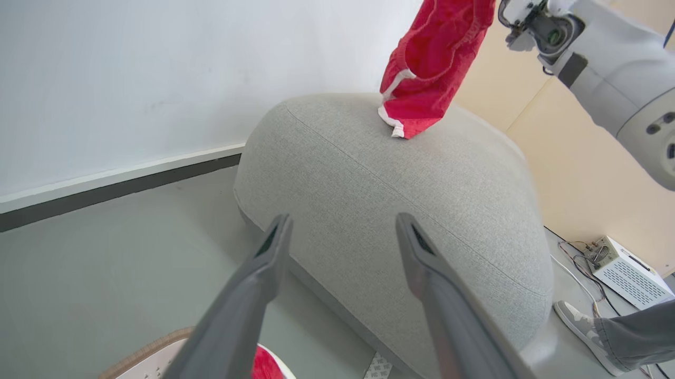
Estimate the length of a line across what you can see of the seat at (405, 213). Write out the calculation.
True span ≈ 52.8 cm
Endpoints: (270, 111), (547, 319)
Span in the image = √((547 - 270)² + (319 - 111)²) = 346 px
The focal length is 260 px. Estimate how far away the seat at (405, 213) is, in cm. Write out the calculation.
Distance from the camera = focal length · true span / span in the image = 260 · 52.8 / 346 = 39.7 cm
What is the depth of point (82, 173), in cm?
45.5
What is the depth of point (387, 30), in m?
0.94
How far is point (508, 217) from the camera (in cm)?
39.6
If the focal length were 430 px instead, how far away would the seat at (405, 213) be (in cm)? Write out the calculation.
Distance from the camera = focal length · true span / span in the image = 430 · 52.8 / 346 = 65.6 cm
